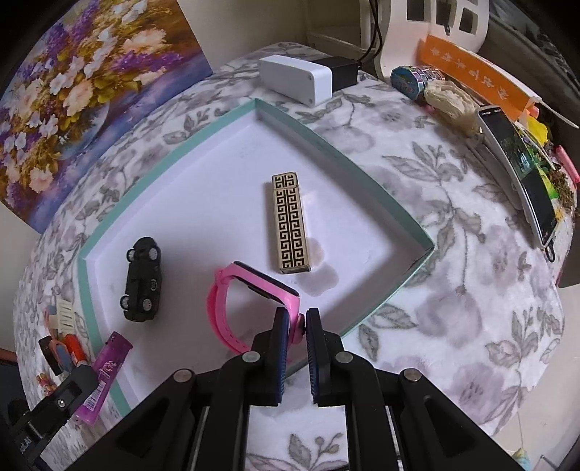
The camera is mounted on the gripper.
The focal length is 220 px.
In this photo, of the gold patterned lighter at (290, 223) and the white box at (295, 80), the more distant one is the white box.
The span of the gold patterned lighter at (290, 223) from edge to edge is 2.0 cm.
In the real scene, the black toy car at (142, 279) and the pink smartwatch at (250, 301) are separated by 9.4 cm, point to point.
